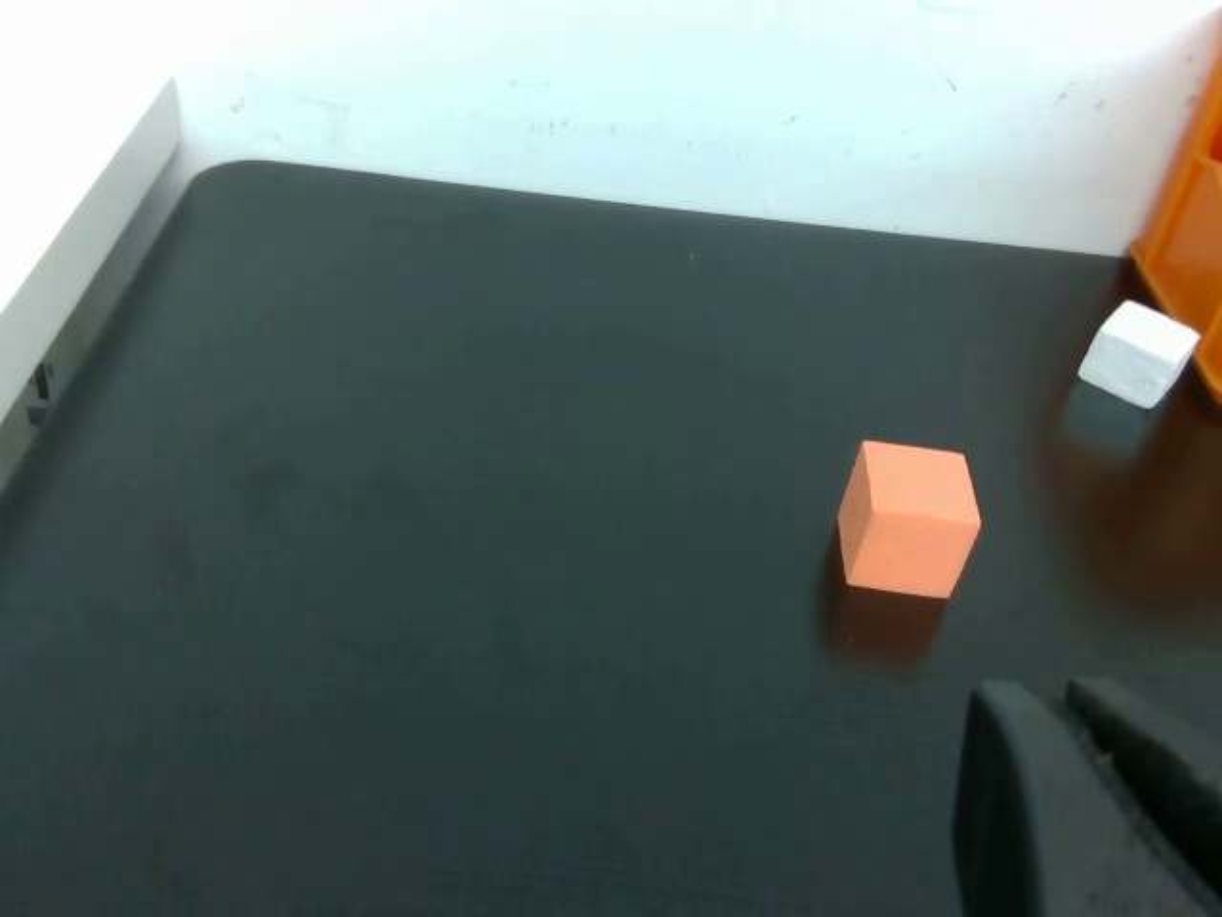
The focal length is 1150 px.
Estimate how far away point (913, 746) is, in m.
0.35
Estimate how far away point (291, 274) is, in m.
0.52
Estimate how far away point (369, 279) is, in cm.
52.2
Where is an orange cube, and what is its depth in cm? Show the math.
Location: (909, 516)
Opposite edges: (899, 590), (920, 447)
Size in pixels = √((920 - 899)² + (590 - 447)²) = 145 px
Real size ≈ 5.1 cm
Depth = focal length × real size / size in pixels = 1150 × 5.1 / 145 = 40.4 cm
